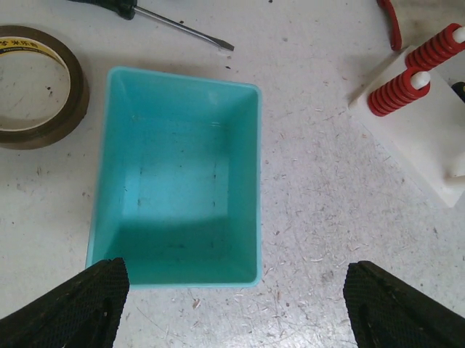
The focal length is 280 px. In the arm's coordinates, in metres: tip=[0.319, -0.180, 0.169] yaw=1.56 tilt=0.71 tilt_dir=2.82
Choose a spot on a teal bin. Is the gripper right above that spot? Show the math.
Teal bin: pixel (176, 208)
Spot straight below the gripper: (194, 255)
Gap right in the image: about -0.016 m
Gap up in the image: about 0.040 m
Image right, in the arm's axes = (cos(yaw), sin(yaw)) = (cos(1.56), sin(1.56)) = (0.011, 1.000)
Image up, in the arm's axes = (-sin(yaw), cos(yaw)) = (-1.000, 0.011)
Move = gap right * image right + gap up * image up = -0.016 * (0.011, 1.000) + 0.040 * (-1.000, 0.011) = (-0.040, -0.016) m
Goal = tip + move = (0.319, -0.180) + (-0.040, -0.016) = (0.279, -0.196) m
Length of the move = sqrt((-0.040)^2 + (-0.016)^2) = 0.043 m
Lined up (within 0.02 m)? 0.043 >= 0.02, so no
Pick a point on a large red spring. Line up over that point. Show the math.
Large red spring: pixel (441, 47)
Spot straight below the gripper: (194, 255)
Gap right in the image: about 0.245 m
Gap up in the image: about 0.210 m
Image right, in the arm's axes = (cos(yaw), sin(yaw)) = (cos(1.56), sin(1.56)) = (0.011, 1.000)
Image up, in the arm's axes = (-sin(yaw), cos(yaw)) = (-1.000, 0.011)
Move = gap right * image right + gap up * image up = 0.245 * (0.011, 1.000) + 0.210 * (-1.000, 0.011) = (-0.207, 0.247) m
Goal = tip + move = (0.319, -0.180) + (-0.207, 0.247) = (0.112, 0.067) m
Length of the move = sqrt((-0.207)^2 + 0.247^2) = 0.322 m
Lined up to begin with (within 0.02 m)? 0.322 >= 0.02, so no
